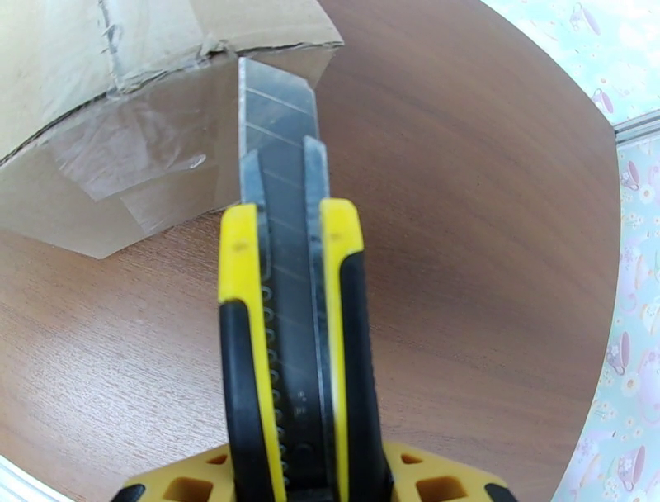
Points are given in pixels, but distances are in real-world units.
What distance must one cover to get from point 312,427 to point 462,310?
23.7cm

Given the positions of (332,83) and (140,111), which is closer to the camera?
(140,111)

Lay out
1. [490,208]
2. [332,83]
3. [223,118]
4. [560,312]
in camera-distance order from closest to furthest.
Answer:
[223,118] → [332,83] → [490,208] → [560,312]

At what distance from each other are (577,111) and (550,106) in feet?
0.278

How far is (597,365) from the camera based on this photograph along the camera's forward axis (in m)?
0.332

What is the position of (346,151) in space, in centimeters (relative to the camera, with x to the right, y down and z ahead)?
(2.2, -9.4, 25.2)

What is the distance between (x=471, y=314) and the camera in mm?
274

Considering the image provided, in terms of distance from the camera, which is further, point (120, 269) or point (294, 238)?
point (120, 269)

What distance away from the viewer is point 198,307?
0.731 feet

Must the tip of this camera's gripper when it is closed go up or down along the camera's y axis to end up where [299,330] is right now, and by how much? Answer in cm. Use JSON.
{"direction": "up", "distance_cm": 3.8}

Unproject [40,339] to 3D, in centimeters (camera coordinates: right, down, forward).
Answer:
(-20.9, 4.8, 19.1)

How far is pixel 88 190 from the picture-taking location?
0.098 metres

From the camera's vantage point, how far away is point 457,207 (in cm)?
27.4

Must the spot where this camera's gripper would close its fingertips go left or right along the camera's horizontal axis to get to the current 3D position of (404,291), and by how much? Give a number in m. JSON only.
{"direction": "right", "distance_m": 0.063}

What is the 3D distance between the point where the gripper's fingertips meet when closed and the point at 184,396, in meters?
0.163

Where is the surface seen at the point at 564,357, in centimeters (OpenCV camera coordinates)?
(28.3, 9.2, 30.9)

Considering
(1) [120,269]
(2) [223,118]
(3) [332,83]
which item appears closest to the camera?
(2) [223,118]

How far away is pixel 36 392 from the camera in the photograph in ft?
0.613

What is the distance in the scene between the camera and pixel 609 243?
34.7 cm

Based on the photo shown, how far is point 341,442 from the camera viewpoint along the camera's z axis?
64mm

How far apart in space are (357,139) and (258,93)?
7.91 inches

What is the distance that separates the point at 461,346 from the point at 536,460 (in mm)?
213

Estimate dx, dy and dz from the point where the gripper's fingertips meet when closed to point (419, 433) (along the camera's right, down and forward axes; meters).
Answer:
(0.082, 0.081, 0.169)

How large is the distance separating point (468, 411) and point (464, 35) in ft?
1.313

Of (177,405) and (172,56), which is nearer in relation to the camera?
(172,56)

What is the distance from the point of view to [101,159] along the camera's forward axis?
0.083 m

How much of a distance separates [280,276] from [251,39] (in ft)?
0.195
